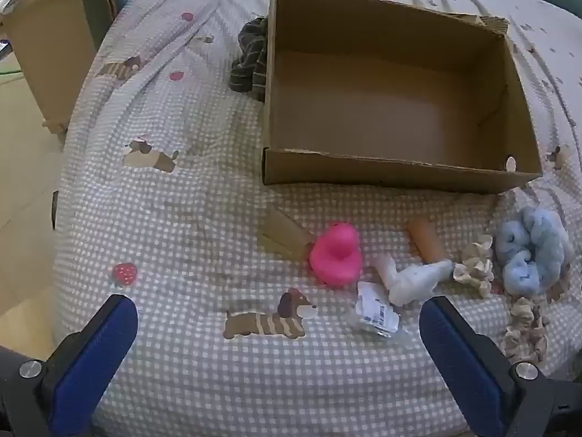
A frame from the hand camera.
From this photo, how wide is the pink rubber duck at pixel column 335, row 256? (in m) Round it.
0.04 m
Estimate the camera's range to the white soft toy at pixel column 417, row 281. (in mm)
251 mm
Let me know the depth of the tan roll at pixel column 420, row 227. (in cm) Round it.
30 cm
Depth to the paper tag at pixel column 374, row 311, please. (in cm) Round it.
25 cm
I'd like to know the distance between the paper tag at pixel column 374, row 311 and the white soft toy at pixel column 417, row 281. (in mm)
42 mm
